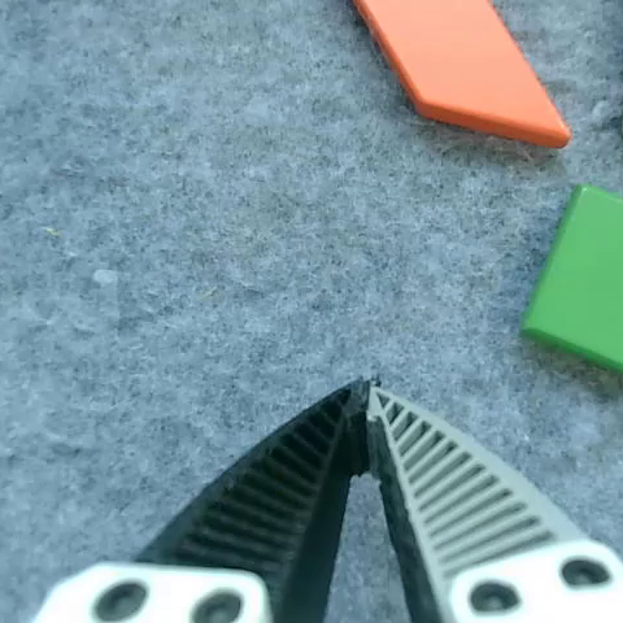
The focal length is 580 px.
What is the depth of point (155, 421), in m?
0.139
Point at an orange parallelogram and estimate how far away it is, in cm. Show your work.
Location: (465, 72)
Endpoints: (413, 101), (513, 40)
Apparent span = sqrt((513 - 413)^2 + (101 - 40)^2) = 117 px
True span ≈ 2.6 cm
Distance = focal length * true span / apparent span = 580 * 2.6 / 117 = 12.9 cm
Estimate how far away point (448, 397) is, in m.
0.134
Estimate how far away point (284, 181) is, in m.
0.142
